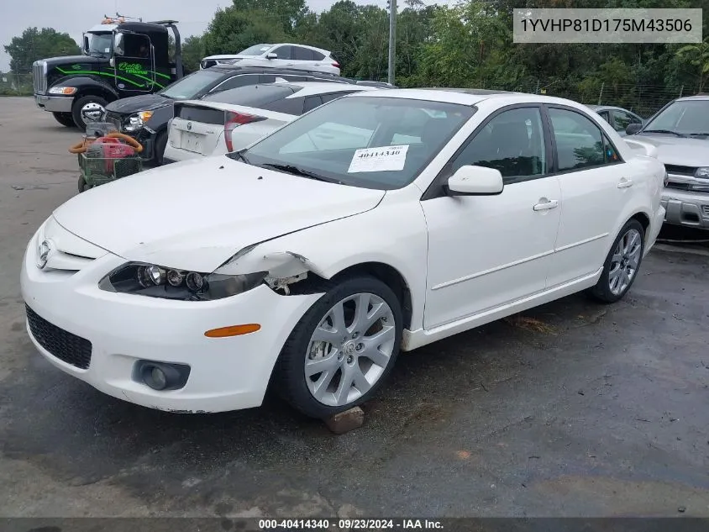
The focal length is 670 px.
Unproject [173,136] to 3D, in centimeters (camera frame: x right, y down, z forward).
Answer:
(-200, -143, 739)

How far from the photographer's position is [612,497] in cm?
291

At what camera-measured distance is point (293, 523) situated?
8.70ft

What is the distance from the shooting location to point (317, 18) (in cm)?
4541

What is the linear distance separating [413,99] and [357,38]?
3678 centimetres

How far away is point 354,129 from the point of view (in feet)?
14.1

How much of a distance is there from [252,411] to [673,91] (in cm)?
2228

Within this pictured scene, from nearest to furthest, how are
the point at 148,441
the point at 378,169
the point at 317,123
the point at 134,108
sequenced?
the point at 148,441 < the point at 378,169 < the point at 317,123 < the point at 134,108

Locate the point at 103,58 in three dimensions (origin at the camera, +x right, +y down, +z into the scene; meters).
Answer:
(-5.82, -4.81, 15.50)

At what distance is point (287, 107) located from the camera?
7.76 meters

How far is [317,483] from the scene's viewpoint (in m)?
2.89

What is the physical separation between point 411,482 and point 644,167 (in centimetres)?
346

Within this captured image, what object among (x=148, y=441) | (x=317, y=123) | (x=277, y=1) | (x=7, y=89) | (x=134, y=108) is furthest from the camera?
(x=277, y=1)

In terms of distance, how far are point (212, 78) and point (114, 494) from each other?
30.1 ft

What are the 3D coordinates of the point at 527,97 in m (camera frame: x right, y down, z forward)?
(1.14, -1.12, 4.43)

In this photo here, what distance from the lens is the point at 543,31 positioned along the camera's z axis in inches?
931

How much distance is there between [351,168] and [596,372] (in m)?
1.97

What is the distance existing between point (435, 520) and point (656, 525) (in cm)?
92

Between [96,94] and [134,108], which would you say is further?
[96,94]

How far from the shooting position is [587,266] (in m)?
4.75

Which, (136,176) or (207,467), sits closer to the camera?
(207,467)

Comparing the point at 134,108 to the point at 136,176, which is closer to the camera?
the point at 136,176

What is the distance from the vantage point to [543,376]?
403 centimetres
